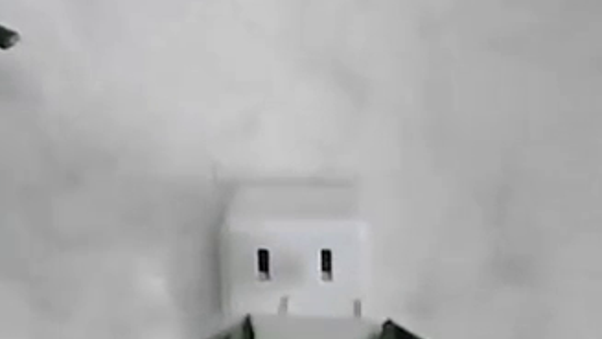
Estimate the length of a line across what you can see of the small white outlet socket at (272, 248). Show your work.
True span ≈ 3.2 cm
Edges: (214, 248), (365, 248)
Span in pixels = 365 - 214 = 151 px
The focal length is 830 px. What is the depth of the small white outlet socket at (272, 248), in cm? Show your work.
Distance = focal length * true span / span in pixels = 830 * 3.2 / 151 = 17.6 cm
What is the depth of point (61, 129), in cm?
16.8
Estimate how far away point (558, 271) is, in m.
0.179
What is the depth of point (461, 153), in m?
0.167
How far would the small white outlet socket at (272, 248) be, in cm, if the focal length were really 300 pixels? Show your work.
Distance = focal length * true span / span in pixels = 300 * 3.2 / 151 = 6.4 cm
